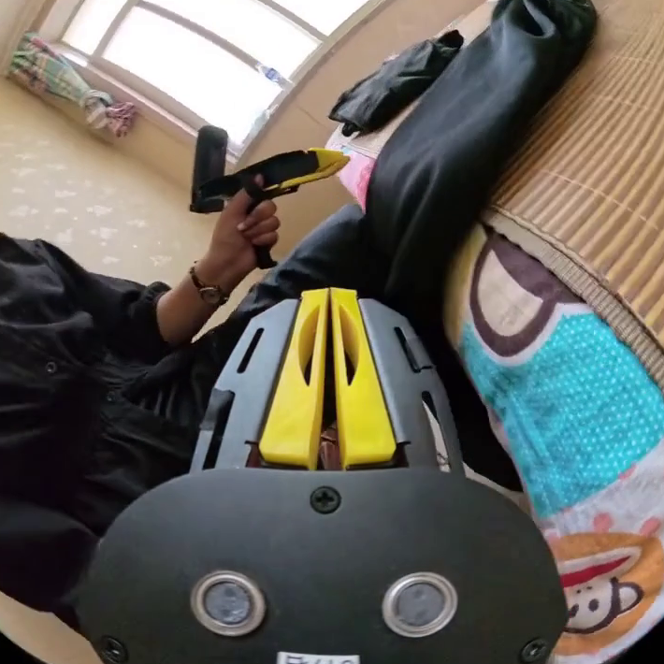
camera to the spot at pixel (117, 130) distance pls
Report lengths in metres. Round it.
Answer:
0.88
Of the spot at pixel (468, 282) and the spot at pixel (401, 80), which lies nearer to the camera?
Answer:
spot at pixel (468, 282)
The spot at pixel (532, 297) from the spot at pixel (117, 130), distance (metres)? Round it.
Answer:
1.87
Depth estimate for the spot at pixel (532, 297), please. Report lengths in metres. Round it.
Answer:
0.11
